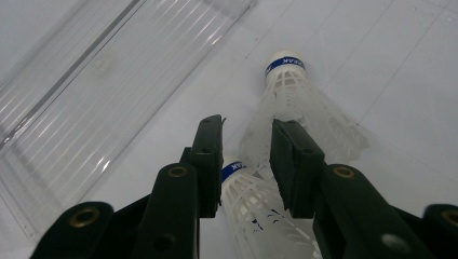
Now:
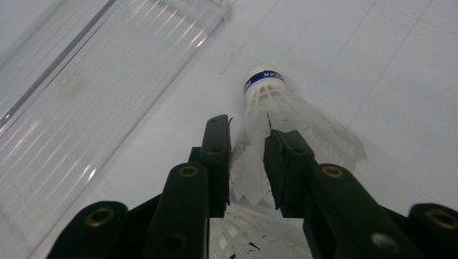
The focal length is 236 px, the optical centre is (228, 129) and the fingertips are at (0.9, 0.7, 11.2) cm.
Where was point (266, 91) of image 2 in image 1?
[282, 78]
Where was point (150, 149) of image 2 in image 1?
[176, 126]
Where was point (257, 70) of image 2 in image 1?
[278, 56]
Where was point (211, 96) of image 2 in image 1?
[234, 79]
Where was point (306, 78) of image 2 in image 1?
[327, 64]
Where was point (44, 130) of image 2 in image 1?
[78, 106]
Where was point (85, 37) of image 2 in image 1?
[119, 22]
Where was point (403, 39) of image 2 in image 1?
[427, 27]
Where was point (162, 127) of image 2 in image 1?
[187, 107]
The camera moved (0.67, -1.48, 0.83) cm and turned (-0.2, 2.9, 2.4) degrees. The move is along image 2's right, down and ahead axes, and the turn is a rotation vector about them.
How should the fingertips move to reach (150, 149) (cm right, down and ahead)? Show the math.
Match in image 1: (176, 126)
Lens distortion: small
Corrected for the turn = (176, 126) rotated by (0.2, -2.9, -2.4) degrees = (163, 128)
Shift in y = 128 − 149 = -21 px
Pixels from centre = 128 − 129 = -1 px
Depth = (focal length × move down − pixels from centre × move ahead) / shift = (236 × (-1.48) − (-1) × 0.83) / (-21) = (-349.28 − (-0.83)) / (-21) = -348.45 / (-21) = 16.6 cm
Right of the camera = (x − centre x) × depth / focal length = (150 − 228) × 16.6 / 236 = -5.5 cm
Down from the camera = (y − centre y) × depth / focal length = (149 − 129) × 16.6 / 236 = 1.4 cm
Offset = (right, down, depth) − fingertips = (-5.5, 1.4, 16.6) − (0.9, 0.7, 11.2) = (-6.4, 0.7, 5.4) cm
Between the fingers? no
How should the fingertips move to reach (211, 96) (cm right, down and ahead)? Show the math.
Match in image 1: (234, 79)
Lens distortion: small
Corrected for the turn = (234, 79) rotated by (0.2, -2.9, -2.4) degrees = (220, 78)
Shift in y = 78 − 96 = -18 px
Pixels from centre = 78 − 129 = -51 px
Depth = (focal length × move down − pixels from centre × move ahead) / shift = (236 × (-1.48) − (-51) × 0.83) / (-18) = (-349.28 − (-42.33)) / (-18) = -306.95 / (-18) = 17.1 cm
Right of the camera = (x − centre x) × depth / focal length = (211 − 228) × 17.1 / 236 = -1.2 cm
Down from the camera = (y − centre y) × depth / focal length = (96 − 129) × 17.1 / 236 = -2.4 cm
Offset = (right, down, depth) − fingertips = (-1.2, -2.4, 17.1) − (0.9, 0.7, 11.2) = (-2.1, -3.1, 5.9) cm
Between the fingers? no
